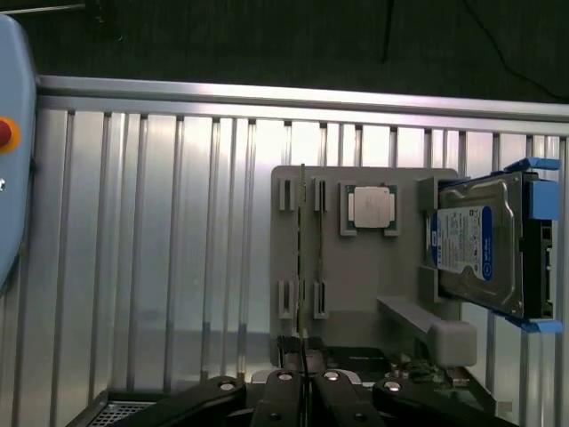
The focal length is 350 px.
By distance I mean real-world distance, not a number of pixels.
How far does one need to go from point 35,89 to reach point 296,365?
1.294ft

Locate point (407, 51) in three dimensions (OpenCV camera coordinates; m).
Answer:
(0.454, -0.610, 1.274)

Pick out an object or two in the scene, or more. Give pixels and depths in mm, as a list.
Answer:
- ram (302, 258): 374 mm
- grey tray (356, 285): 380 mm

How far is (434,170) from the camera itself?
0.389 meters

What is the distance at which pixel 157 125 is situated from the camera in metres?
0.384

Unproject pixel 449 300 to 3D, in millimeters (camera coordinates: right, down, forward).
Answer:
(163, 82, 343)

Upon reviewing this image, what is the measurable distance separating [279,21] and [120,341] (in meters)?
1.226

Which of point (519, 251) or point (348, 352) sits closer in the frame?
point (519, 251)

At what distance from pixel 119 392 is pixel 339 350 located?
23.8cm

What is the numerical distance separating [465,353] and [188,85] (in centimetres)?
36.6

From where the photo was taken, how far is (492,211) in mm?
266

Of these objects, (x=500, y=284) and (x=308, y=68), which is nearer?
(x=500, y=284)

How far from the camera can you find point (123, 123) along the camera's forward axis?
1.258ft

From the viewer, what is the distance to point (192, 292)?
0.380 meters

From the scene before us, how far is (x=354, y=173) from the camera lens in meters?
0.384

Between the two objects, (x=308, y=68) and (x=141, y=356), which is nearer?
(x=141, y=356)

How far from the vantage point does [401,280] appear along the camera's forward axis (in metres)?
0.382

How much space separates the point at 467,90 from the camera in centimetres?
127.7
